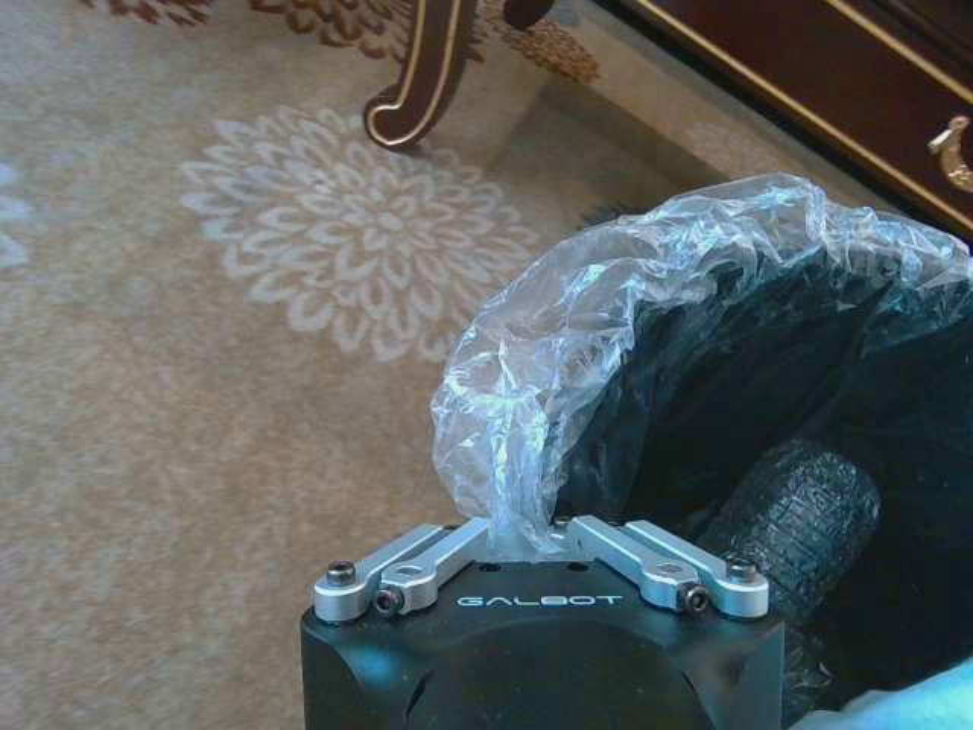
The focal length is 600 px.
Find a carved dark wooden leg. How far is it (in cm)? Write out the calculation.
Pixel: (403, 113)
Endpoints: (404, 62), (457, 86)
Size in the image = sqrt((457 - 404)^2 + (86 - 62)^2) = 58 px
True size ≈ 7.2 cm
Distance from the camera = focal length * true size / size in the image = 600 * 7.2 / 58 = 74.5 cm
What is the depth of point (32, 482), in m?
0.414
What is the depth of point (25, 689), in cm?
35.3
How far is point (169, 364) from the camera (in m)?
0.510
